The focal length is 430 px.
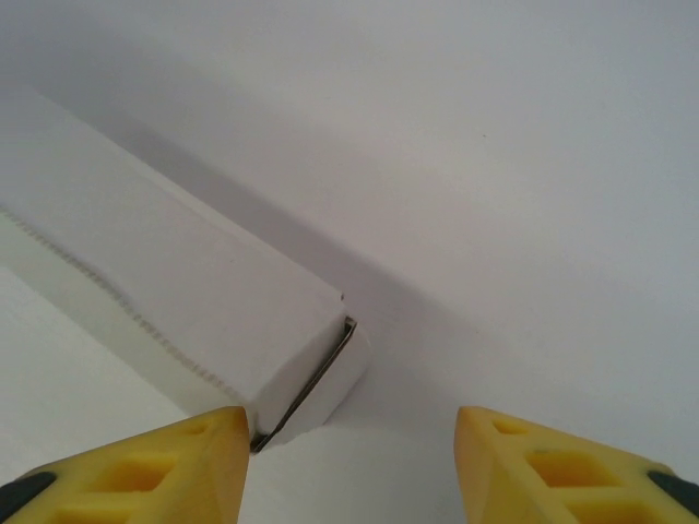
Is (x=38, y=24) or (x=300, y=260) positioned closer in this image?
(x=300, y=260)

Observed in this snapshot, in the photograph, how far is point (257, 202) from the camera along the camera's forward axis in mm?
240

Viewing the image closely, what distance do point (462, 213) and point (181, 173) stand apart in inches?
6.44

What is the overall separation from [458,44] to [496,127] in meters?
0.08

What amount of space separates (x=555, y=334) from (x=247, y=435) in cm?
16.7

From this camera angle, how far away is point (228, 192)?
0.24m

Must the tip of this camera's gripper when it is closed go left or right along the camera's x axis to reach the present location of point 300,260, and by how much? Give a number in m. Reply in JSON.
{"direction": "left", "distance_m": 0.027}

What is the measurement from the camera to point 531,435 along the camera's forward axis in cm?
7.6

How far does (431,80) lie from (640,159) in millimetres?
141

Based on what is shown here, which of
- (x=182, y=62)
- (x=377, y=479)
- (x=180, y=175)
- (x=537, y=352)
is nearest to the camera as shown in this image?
(x=377, y=479)

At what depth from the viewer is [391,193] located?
245mm

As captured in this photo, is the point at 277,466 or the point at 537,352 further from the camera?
the point at 537,352

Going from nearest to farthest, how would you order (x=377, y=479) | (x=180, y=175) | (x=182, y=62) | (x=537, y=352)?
1. (x=377, y=479)
2. (x=537, y=352)
3. (x=180, y=175)
4. (x=182, y=62)

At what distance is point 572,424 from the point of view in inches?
7.38

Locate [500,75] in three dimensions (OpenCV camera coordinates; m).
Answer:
(0.104, -0.129, 0.295)

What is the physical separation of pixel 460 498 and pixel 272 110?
0.781 ft

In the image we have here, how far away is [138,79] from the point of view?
0.936ft

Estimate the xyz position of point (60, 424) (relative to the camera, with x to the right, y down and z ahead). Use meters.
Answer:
(-0.123, 0.069, 0.179)

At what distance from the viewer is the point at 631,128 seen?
274mm

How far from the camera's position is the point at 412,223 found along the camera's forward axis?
0.24 metres

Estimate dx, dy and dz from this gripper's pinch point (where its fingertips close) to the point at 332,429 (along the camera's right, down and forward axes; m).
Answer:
(-0.009, 0.036, 0.087)

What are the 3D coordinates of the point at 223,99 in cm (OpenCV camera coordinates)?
(-8.4, -10.6, 27.8)

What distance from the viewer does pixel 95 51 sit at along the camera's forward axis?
297 mm

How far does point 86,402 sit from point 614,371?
239 mm

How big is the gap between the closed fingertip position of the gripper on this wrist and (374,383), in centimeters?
10.1

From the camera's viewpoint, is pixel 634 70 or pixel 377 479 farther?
pixel 634 70

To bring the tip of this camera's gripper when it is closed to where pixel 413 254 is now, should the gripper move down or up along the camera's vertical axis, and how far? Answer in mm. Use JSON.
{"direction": "up", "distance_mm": 39}
